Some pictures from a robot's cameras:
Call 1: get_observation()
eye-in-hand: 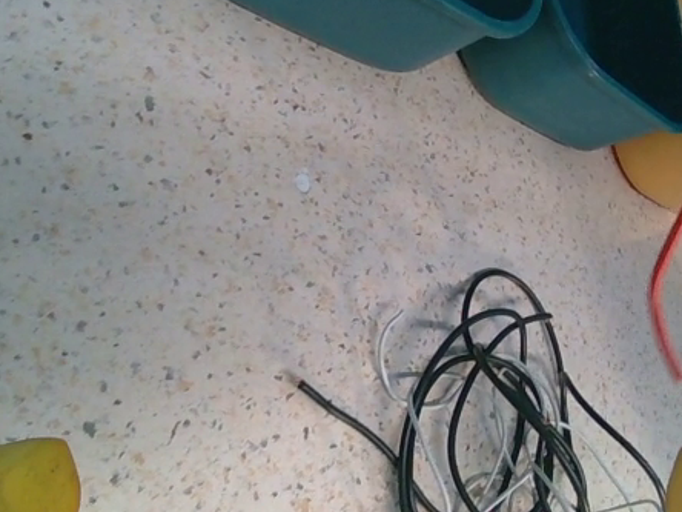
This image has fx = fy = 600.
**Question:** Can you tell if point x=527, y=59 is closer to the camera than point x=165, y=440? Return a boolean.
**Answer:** false

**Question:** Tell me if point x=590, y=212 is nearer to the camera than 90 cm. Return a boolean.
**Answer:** true

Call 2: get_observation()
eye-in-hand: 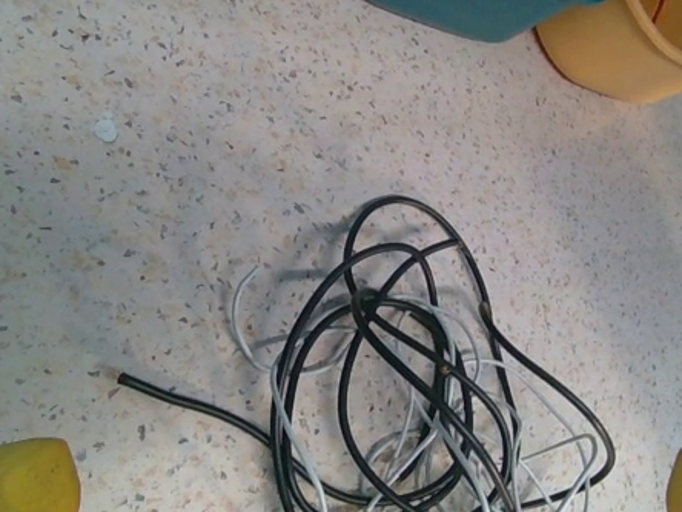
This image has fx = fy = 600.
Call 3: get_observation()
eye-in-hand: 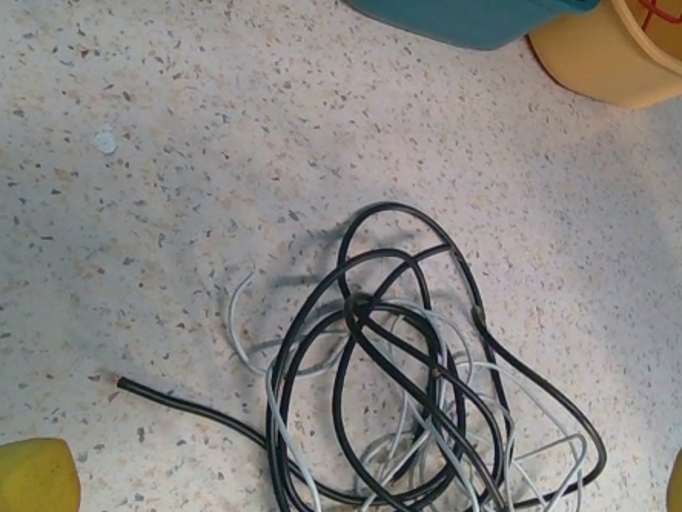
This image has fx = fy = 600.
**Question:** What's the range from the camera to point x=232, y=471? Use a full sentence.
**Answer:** Point x=232, y=471 sits 19.4 cm from the camera.

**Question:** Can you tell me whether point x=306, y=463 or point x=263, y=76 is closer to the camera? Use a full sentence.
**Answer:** Checking point x=306, y=463 against point x=263, y=76, the one with less depth is point x=306, y=463.

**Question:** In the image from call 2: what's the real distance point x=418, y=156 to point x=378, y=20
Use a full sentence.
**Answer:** From point x=418, y=156 to point x=378, y=20 it is 6.9 cm.

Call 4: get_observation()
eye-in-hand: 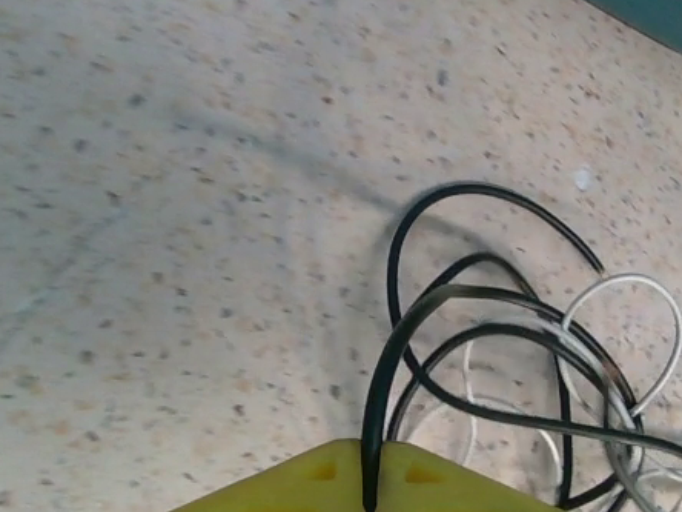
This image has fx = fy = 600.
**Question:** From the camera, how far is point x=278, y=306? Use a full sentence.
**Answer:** From where the picture was taken, point x=278, y=306 is about 16.9 cm away.

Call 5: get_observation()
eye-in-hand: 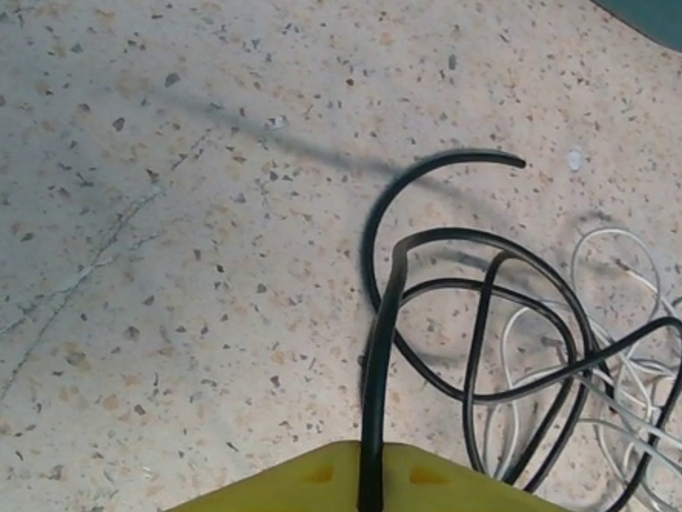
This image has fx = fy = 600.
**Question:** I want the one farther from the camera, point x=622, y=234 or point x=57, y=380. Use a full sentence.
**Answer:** Of point x=622, y=234 and point x=57, y=380, the one sitting further away is point x=622, y=234.

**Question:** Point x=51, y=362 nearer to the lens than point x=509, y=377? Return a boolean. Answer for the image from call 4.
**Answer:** true

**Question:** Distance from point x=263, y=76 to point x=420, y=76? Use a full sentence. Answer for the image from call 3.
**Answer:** The distance from point x=420, y=76 to point x=263, y=76 is 9.5 cm.

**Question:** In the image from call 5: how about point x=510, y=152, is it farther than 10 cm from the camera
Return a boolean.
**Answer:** true

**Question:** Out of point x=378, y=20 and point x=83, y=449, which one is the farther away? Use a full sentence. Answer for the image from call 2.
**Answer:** In terms of distance to the camera, between point x=378, y=20 and point x=83, y=449 the larger belongs to point x=378, y=20.

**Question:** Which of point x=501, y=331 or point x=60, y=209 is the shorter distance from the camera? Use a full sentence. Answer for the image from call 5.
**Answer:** Looking at point x=501, y=331 and point x=60, y=209, the camera sits closer to point x=60, y=209.

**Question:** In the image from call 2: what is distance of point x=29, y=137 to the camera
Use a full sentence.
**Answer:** The depth of point x=29, y=137 is 17.8 cm.

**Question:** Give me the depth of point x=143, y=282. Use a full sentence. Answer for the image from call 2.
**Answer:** From the look of it, point x=143, y=282 is 18.7 cm from the camera.

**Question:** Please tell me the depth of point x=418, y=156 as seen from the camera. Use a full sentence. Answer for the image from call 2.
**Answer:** The camera is separated from point x=418, y=156 by 27.7 cm.

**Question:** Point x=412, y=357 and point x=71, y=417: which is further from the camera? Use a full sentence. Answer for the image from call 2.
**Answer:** Depth comparison of point x=412, y=357 and point x=71, y=417: the farther is point x=412, y=357.

